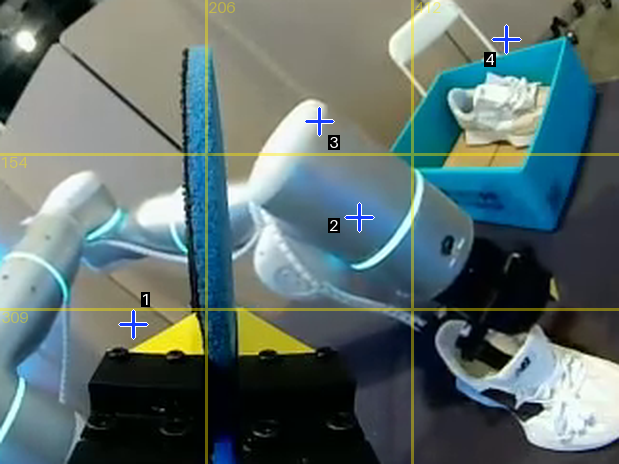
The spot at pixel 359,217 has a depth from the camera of 295mm.
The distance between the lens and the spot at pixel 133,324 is 1965mm.
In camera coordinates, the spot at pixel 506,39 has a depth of 1978mm.
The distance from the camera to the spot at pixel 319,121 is 285mm.
